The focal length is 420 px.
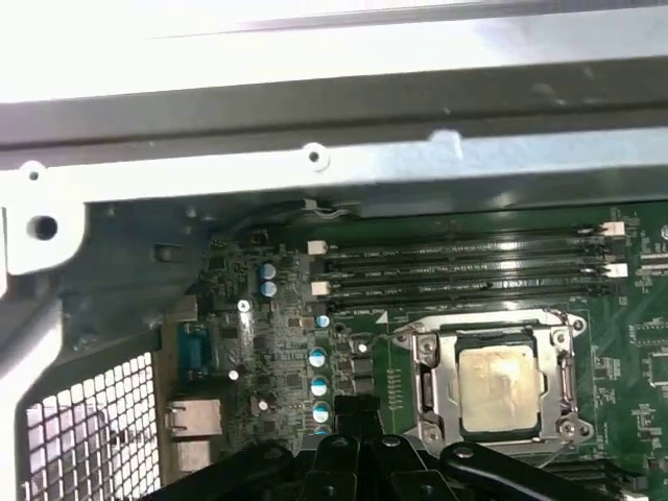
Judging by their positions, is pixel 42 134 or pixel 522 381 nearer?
pixel 42 134

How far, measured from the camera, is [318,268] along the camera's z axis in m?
0.21

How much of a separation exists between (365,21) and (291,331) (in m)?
0.19

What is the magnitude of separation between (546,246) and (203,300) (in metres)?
0.18

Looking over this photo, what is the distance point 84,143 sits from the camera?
7.3 cm

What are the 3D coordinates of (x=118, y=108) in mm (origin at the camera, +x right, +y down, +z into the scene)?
(-37, -26, 72)

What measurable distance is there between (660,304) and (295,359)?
0.642 feet

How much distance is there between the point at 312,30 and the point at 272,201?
0.464ft

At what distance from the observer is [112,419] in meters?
0.15

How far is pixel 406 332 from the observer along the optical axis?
21.6 cm

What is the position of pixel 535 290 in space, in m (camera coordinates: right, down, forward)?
(0.108, 0.019, 0.217)

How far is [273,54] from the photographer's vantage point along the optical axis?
9.73 inches

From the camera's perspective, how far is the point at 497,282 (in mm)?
218

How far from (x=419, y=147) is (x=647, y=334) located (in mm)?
220

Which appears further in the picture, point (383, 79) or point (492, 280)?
point (492, 280)

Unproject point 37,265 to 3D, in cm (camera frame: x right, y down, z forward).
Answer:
(-5.4, 0.2, 7.5)

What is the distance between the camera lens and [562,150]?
71mm

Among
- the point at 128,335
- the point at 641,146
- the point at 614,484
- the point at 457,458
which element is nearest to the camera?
the point at 641,146

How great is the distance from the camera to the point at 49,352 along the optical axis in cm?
8.9

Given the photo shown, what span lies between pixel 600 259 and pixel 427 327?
0.09m

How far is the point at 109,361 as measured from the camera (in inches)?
5.93

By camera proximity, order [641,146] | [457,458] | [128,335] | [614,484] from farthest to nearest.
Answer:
[614,484] → [128,335] → [457,458] → [641,146]

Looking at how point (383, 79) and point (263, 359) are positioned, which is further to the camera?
point (263, 359)
